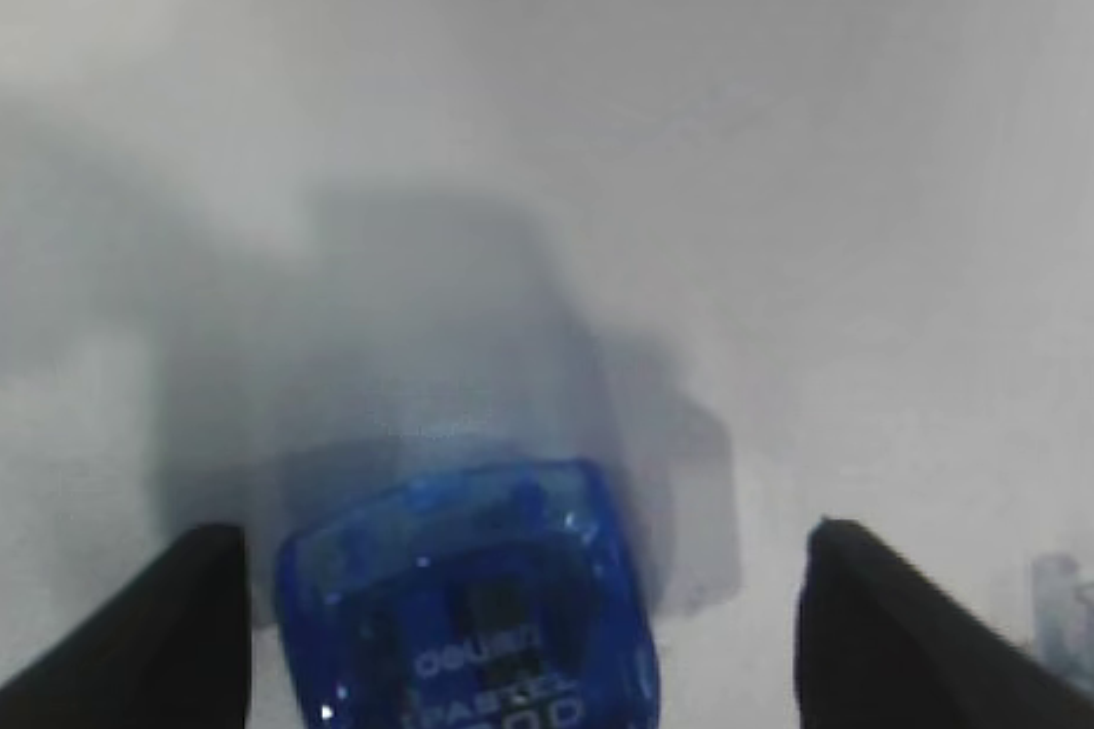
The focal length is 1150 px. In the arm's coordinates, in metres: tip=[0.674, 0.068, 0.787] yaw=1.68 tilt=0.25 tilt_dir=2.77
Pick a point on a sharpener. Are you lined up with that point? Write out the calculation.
Sharpener: at (467, 680)
Spot straight below the gripper: (525, 604)
Error right in the image ≈ -0.007 m
Error up in the image ≈ -0.003 m
Image right, in the arm's axes = (cos(yaw), sin(yaw)) = (cos(1.68), sin(1.68)) = (-0.109, 0.994)
Image up, in the arm's axes = (-sin(yaw), cos(yaw)) = (-0.994, -0.109)
Move = error right * image right + error up * image up = -0.007 * (-0.109, 0.994) + (-0.003) * (-0.994, -0.109) = (0.004, -0.007) m
New position = tip + move = (0.674, 0.068) + (0.004, -0.007) = (0.678, 0.061) m
Length of the move = sqrt(0.004^2 + (-0.007)^2) = 0.008 m
Lined up (within 0.02 m)? 0.008 < 0.02, so yes
